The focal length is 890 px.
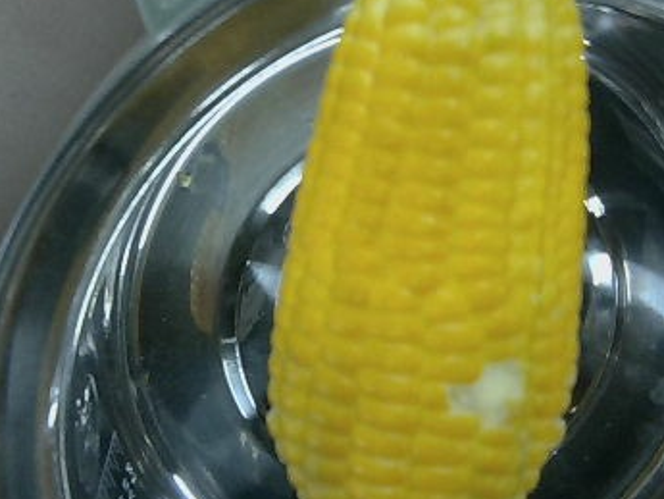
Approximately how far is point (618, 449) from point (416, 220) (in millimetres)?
204

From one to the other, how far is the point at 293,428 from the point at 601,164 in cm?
17.8

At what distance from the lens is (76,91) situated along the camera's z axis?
11.57 inches

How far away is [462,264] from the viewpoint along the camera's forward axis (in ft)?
0.417

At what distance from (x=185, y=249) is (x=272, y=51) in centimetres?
10.3

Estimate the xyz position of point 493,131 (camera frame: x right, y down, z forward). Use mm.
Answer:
(23, -16, 123)

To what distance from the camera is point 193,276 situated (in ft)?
0.924

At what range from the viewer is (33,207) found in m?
0.185

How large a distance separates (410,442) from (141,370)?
0.153 metres

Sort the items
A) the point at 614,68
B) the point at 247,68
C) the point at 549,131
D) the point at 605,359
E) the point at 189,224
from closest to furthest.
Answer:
the point at 549,131
the point at 247,68
the point at 614,68
the point at 189,224
the point at 605,359

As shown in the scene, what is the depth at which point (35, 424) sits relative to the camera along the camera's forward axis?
0.632 feet

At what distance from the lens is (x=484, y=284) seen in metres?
0.127

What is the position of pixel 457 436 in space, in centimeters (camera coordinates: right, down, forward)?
(1.8, 2.7, 13.0)

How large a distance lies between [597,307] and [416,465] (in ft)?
0.620

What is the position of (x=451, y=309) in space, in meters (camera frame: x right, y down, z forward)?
(0.017, 0.008, 0.127)

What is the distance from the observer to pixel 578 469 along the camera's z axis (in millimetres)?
299

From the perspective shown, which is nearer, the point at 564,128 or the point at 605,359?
the point at 564,128

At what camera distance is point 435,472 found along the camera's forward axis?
132 mm

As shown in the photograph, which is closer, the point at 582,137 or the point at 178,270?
the point at 582,137

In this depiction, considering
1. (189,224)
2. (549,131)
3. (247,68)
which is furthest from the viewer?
(189,224)

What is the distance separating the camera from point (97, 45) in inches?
11.43

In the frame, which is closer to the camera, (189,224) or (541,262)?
(541,262)

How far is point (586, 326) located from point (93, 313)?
17.5 cm
